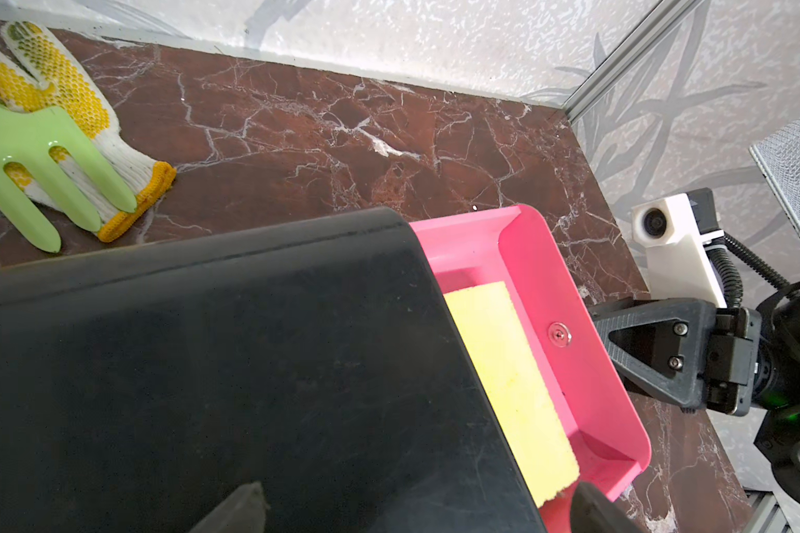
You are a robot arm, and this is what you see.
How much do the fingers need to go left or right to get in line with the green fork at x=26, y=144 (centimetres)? left by 27.3
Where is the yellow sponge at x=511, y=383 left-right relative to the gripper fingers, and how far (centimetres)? right by 6.3
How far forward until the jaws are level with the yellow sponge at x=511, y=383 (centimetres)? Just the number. 11.8
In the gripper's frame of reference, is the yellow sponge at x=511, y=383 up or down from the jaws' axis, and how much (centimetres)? down by 5.7
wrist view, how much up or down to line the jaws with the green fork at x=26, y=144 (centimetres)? up by 7.1
